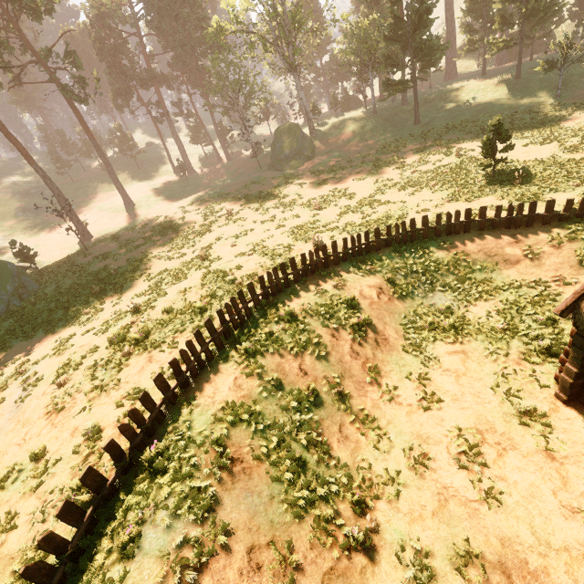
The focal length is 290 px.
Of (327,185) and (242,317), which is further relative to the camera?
(327,185)

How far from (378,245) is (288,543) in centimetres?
1273

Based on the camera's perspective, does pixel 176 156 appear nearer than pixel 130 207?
No

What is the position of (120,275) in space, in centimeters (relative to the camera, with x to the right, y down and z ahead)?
(-1326, -131, 2262)

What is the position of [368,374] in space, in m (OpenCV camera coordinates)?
(2.76, 2.99, 10.56)

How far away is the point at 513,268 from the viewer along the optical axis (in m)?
13.0

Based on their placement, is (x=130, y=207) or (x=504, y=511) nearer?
(x=504, y=511)

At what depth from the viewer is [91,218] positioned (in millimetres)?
42656

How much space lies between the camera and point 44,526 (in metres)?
6.28

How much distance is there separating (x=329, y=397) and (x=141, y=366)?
6741mm

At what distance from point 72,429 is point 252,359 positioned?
5.48 m

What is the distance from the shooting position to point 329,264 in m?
14.9

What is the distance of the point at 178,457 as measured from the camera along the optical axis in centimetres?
703

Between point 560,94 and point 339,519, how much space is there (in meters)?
39.9

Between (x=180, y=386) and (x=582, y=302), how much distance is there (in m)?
10.6

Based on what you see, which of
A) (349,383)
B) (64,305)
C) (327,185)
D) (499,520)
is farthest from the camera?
(327,185)

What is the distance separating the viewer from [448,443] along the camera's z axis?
27.1 feet

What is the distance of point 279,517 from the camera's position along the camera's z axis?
6656 millimetres

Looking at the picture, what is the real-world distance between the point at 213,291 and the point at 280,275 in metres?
3.29

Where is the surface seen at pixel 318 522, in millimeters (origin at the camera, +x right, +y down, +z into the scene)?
(632, 5412, 6859)

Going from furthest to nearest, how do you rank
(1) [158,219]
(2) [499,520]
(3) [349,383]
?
(1) [158,219]
(3) [349,383]
(2) [499,520]

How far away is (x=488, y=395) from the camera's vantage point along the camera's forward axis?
9023 mm

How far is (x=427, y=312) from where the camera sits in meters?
12.6
